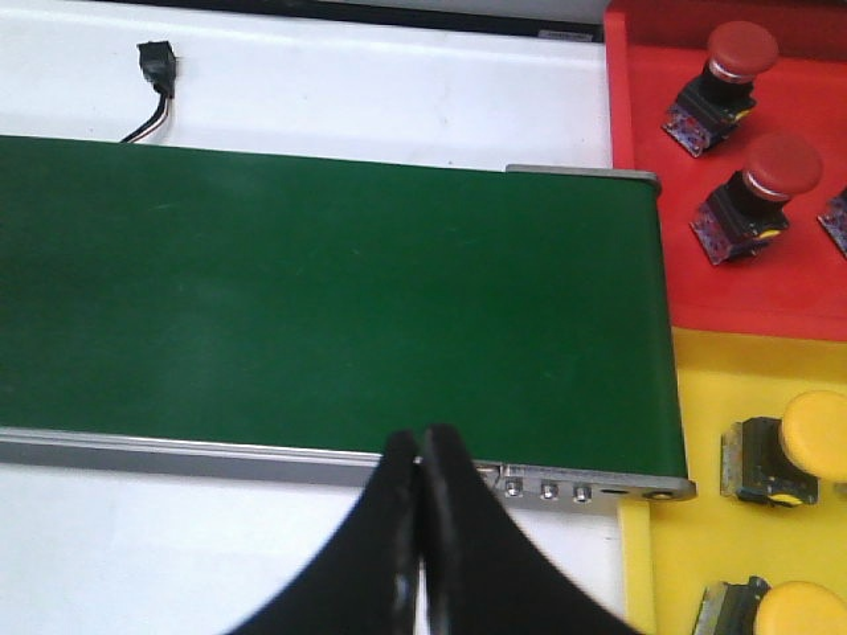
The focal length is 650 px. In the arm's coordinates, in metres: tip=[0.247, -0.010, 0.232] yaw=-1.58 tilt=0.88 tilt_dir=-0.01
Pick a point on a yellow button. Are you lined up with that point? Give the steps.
Yellow button: pixel (813, 430)
Spot straight below the gripper: (435, 585)
Error right in the picture: about 0.154 m
Error up in the picture: about 0.056 m
Picture right, in the arm's axes = (cos(yaw), sin(yaw)) = (cos(-1.58), sin(-1.58)) = (-0.009, -1.000)
Picture up, in the arm's axes = (-sin(yaw), cos(yaw)) = (1.000, -0.009)
Move = error right * picture right + error up * picture up = 0.154 * (-0.009, -1.000) + 0.056 * (1.000, -0.009) = (0.055, -0.155) m
New position = tip + move = (0.247, -0.010) + (0.055, -0.155) = (0.302, -0.165) m
Distance to move = sqrt(0.055^2 + (-0.155)^2) = 0.164 m
Lined up (within 0.02 m)? 0.164 >= 0.02, so no
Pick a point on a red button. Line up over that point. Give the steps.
Red button: pixel (743, 46)
Spot straight below the gripper: (435, 585)
Error right in the picture: about 0.175 m
Error up in the picture: about 0.270 m
Picture right, in the arm's axes = (cos(yaw), sin(yaw)) = (cos(-1.58), sin(-1.58)) = (-0.009, -1.000)
Picture up, in the arm's axes = (-sin(yaw), cos(yaw)) = (1.000, -0.009)
Move = error right * picture right + error up * picture up = 0.175 * (-0.009, -1.000) + 0.270 * (1.000, -0.009) = (0.268, -0.177) m
New position = tip + move = (0.247, -0.010) + (0.268, -0.177) = (0.515, -0.187) m
Distance to move = sqrt(0.268^2 + (-0.177)^2) = 0.321 m
Lined up to begin with (within 0.02 m)? 0.321 >= 0.02, so no
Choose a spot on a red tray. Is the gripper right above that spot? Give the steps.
Red tray: pixel (786, 291)
Spot straight below the gripper: (435, 585)
Error right in the picture: about 0.207 m
Error up in the picture: about 0.162 m
Picture right, in the arm's axes = (cos(yaw), sin(yaw)) = (cos(-1.58), sin(-1.58)) = (-0.009, -1.000)
Picture up, in the arm's axes = (-sin(yaw), cos(yaw)) = (1.000, -0.009)
Move = error right * picture right + error up * picture up = 0.207 * (-0.009, -1.000) + 0.162 * (1.000, -0.009) = (0.160, -0.208) m
New position = tip + move = (0.247, -0.010) + (0.160, -0.208) = (0.407, -0.218) m
Distance to move = sqrt(0.160^2 + (-0.208)^2) = 0.262 m
Lined up (within 0.02 m)? 0.262 >= 0.02, so no
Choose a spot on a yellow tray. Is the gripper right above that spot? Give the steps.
Yellow tray: pixel (707, 539)
Spot straight below the gripper: (435, 585)
Error right in the picture: about 0.133 m
Error up in the picture: about 0.028 m
Picture right, in the arm's axes = (cos(yaw), sin(yaw)) = (cos(-1.58), sin(-1.58)) = (-0.009, -1.000)
Picture up, in the arm's axes = (-sin(yaw), cos(yaw)) = (1.000, -0.009)
Move = error right * picture right + error up * picture up = 0.133 * (-0.009, -1.000) + 0.028 * (1.000, -0.009) = (0.027, -0.133) m
New position = tip + move = (0.247, -0.010) + (0.027, -0.133) = (0.274, -0.143) m
Distance to move = sqrt(0.027^2 + (-0.133)^2) = 0.136 m
Lined up (within 0.02 m)? 0.136 >= 0.02, so no
